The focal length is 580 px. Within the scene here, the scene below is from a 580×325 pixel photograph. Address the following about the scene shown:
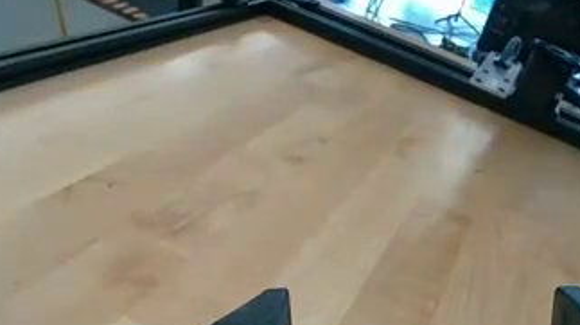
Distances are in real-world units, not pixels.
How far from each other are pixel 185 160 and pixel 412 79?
38.0 cm

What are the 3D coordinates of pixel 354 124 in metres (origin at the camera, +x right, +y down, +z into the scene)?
(0.065, -0.036, 0.569)

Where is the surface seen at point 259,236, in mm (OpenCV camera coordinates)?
(-18, 48, 379)

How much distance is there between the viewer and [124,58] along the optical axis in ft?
1.864

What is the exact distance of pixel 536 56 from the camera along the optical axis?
0.664 meters

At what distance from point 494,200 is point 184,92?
0.292m

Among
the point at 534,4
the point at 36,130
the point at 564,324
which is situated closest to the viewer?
the point at 564,324

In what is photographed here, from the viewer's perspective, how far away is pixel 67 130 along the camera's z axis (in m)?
0.436

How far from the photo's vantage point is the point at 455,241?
42.8cm

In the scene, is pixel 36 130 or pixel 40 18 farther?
pixel 40 18

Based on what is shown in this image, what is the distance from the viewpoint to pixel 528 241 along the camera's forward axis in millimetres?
455

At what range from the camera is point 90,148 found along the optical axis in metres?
0.424

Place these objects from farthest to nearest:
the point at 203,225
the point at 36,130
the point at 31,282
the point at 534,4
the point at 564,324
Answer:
the point at 534,4, the point at 36,130, the point at 203,225, the point at 31,282, the point at 564,324

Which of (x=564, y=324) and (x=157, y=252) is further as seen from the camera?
(x=157, y=252)

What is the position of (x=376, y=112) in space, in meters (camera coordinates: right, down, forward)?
(0.092, -0.052, 0.611)

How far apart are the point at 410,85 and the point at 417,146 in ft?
0.565

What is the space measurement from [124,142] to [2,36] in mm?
2411

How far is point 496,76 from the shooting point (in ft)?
2.346

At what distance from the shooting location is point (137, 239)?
0.350 meters

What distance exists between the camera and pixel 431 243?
0.419 metres

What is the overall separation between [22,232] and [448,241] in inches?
11.04

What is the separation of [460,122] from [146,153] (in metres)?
0.364

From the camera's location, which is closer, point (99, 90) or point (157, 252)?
point (157, 252)
